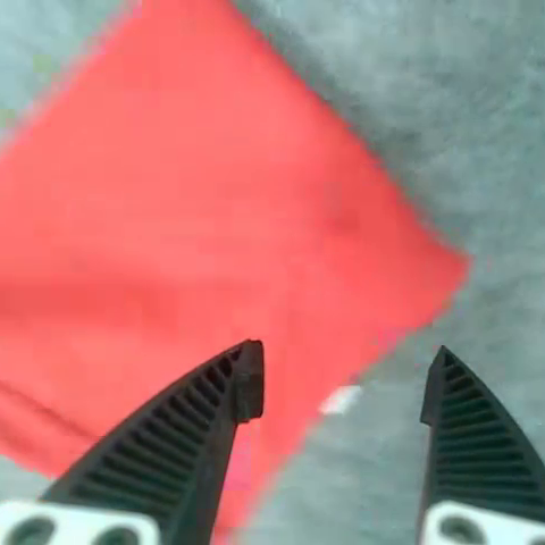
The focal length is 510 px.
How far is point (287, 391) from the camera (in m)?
0.212
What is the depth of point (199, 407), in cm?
10.9
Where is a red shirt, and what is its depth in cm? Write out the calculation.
Pixel: (161, 249)
Opposite edges: (2, 453), (336, 115)
Size in the image = √((336 - 2)² + (453 - 115)²) = 475 px
Physical size ≈ 19.7 cm
Distance from the camera = focal length × physical size / size in the image = 510 × 19.7 / 475 = 21.2 cm
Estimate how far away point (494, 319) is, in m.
0.201
